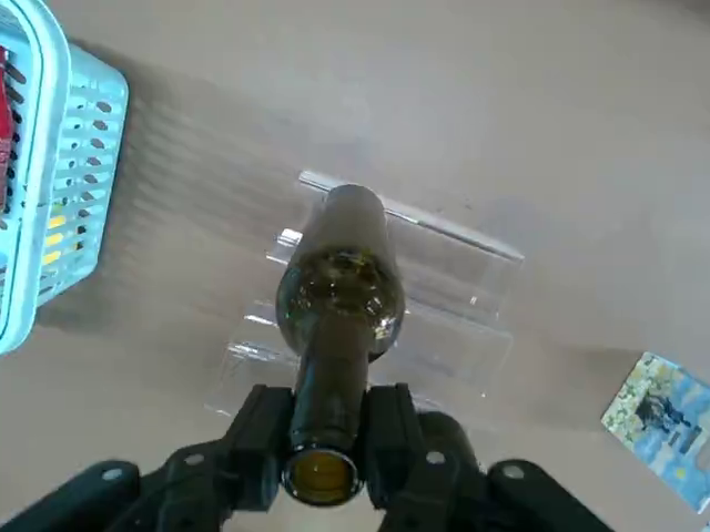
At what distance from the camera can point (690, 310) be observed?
0.563 metres

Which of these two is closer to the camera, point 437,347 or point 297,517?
point 437,347

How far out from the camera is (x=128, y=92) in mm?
476

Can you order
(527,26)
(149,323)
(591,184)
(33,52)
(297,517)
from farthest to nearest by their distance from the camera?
(297,517) > (149,323) > (591,184) > (527,26) > (33,52)

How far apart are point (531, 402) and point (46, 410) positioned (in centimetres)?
67.4

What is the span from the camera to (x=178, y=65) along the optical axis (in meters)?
0.477

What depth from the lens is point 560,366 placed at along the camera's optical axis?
0.581 metres

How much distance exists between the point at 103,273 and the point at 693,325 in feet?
2.539

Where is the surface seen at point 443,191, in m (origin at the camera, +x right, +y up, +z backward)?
(0.102, 0.096, -0.518)

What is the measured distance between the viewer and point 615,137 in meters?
0.504

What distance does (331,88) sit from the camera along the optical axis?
48.5cm

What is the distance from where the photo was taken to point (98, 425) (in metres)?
0.595

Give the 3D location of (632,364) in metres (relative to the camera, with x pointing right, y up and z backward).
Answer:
(0.375, -0.128, -0.582)

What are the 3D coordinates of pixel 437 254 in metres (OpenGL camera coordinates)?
(0.099, 0.020, -0.538)

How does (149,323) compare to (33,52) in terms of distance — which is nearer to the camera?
(33,52)

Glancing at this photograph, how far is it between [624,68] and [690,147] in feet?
0.422

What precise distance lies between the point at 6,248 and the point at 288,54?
1.366 feet

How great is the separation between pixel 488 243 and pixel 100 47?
50.1 centimetres

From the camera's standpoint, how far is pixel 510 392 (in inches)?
23.25

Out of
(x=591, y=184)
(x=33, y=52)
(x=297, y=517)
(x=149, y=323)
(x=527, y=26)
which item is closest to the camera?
(x=33, y=52)

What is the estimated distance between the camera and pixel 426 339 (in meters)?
0.568

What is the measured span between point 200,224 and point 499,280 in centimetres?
38.1

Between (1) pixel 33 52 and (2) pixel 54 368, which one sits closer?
(1) pixel 33 52
